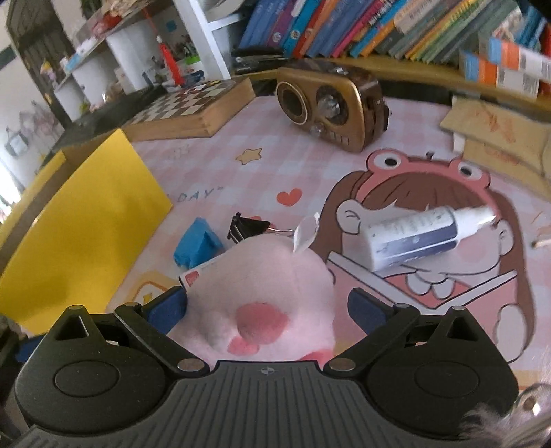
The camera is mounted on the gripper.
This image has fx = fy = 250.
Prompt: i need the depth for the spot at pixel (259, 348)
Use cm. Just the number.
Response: 10.3

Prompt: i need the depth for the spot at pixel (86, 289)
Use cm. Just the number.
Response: 20.4

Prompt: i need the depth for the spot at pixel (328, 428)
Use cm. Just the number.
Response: 3.7

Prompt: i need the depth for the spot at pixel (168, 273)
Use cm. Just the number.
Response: 23.2

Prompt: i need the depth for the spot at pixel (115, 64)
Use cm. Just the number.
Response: 85.9

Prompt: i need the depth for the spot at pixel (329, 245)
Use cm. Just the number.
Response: 20.1

